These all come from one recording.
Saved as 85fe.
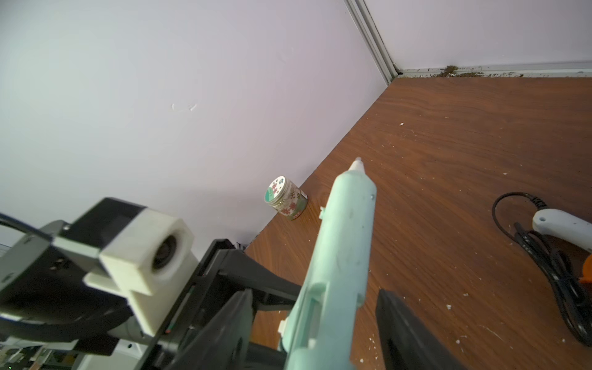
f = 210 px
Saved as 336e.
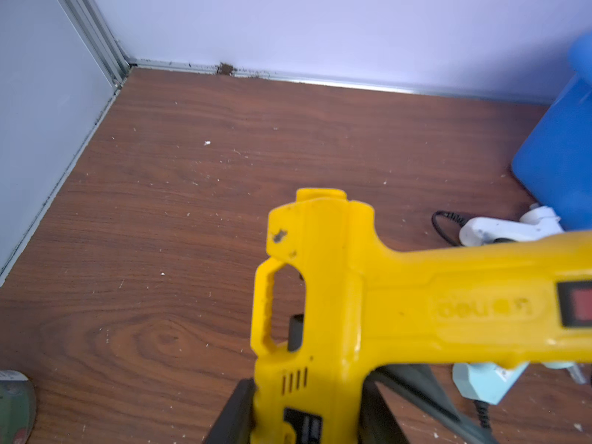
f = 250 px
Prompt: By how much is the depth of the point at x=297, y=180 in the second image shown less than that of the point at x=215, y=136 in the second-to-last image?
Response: 24.1 cm

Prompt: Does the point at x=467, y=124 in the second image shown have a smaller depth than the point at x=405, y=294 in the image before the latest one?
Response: no

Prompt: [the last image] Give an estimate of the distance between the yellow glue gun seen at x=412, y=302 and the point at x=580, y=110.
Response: 31.3 cm

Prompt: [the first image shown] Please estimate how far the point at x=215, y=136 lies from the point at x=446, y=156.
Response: 53.6 cm

